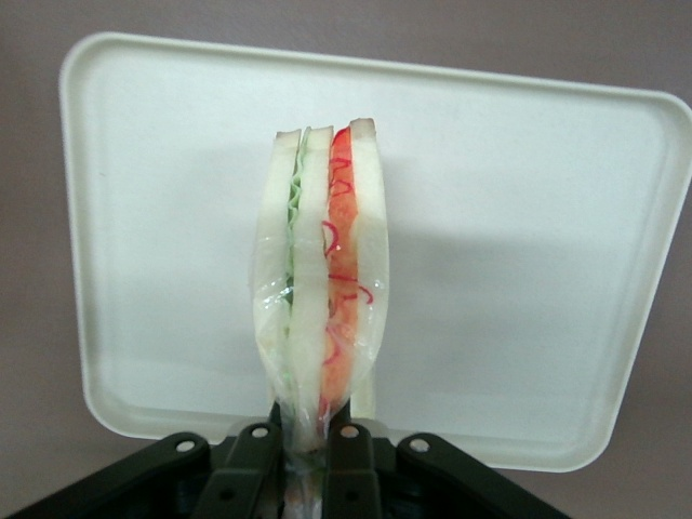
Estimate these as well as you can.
Behind the point at x=315, y=182, at a greater camera distance, sits the point at x=64, y=106, by 97 mm.
Behind the point at x=303, y=158, at a greater camera distance, sits the point at x=25, y=165, by 101 mm.
Behind the point at x=224, y=188, at a greater camera distance, sits the point at x=498, y=437, by 47 mm.
The picture puts the point at x=105, y=111 at a depth of 255 mm.
A string stretched from the point at x=224, y=188 to the point at x=303, y=158 would measure 120 mm.
